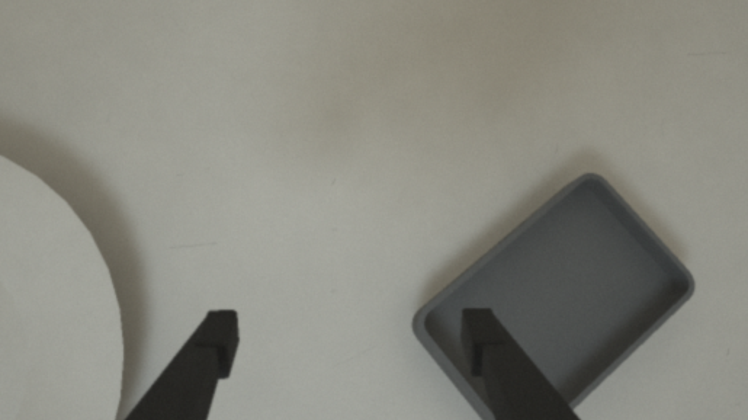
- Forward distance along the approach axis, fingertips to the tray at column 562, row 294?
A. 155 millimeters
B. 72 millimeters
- B. 72 millimeters
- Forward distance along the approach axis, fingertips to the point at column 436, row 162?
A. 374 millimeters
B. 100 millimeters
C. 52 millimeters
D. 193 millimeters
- B. 100 millimeters
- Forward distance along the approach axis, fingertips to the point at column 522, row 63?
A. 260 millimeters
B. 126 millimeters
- B. 126 millimeters
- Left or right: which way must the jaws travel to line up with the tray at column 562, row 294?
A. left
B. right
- B. right
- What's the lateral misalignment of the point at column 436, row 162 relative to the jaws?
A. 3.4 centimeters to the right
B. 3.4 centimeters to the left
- A. 3.4 centimeters to the right
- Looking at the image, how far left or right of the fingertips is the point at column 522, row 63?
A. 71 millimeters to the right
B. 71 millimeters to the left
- A. 71 millimeters to the right
